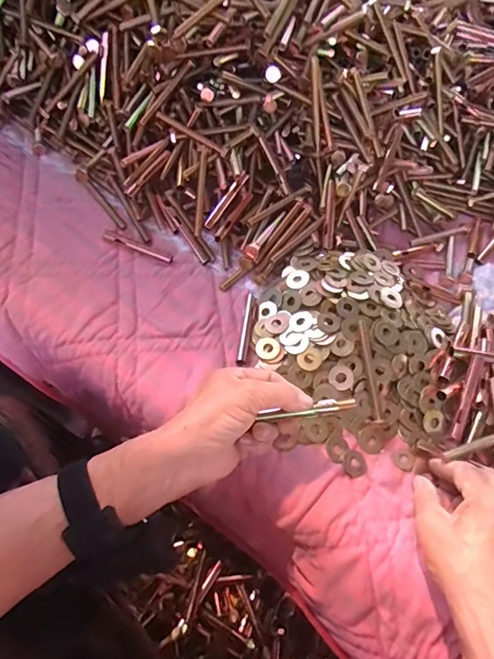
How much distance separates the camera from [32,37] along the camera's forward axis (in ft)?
1.791

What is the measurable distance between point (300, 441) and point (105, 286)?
0.854 ft

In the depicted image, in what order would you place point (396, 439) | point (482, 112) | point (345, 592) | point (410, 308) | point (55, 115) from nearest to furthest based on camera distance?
point (345, 592), point (396, 439), point (410, 308), point (55, 115), point (482, 112)

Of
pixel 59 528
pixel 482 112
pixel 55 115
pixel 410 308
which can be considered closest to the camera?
pixel 59 528

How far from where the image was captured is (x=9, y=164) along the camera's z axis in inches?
21.18

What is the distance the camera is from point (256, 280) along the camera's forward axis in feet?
1.625

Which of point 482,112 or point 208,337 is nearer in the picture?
point 208,337

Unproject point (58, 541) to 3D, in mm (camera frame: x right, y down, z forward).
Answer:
(-125, 141, 283)

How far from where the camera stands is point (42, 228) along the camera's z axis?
49.5cm

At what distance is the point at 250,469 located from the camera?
387mm

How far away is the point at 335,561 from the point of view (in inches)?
14.52

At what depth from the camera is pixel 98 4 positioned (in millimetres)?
536

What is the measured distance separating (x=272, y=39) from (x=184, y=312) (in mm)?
321

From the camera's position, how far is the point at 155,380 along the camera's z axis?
41.3 centimetres

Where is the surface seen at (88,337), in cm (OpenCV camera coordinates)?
(-15.8, 0.8, 42.6)

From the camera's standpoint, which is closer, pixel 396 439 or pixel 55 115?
pixel 396 439

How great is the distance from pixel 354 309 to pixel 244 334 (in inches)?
4.65

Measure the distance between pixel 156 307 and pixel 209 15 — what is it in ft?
1.045

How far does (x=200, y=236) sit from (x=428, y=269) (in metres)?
0.291

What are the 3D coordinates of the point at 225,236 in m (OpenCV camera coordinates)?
(-0.026, -0.110, 0.507)

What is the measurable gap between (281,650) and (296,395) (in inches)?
14.84

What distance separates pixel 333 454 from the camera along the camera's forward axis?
1.324 ft

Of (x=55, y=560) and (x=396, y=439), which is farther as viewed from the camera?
(x=396, y=439)
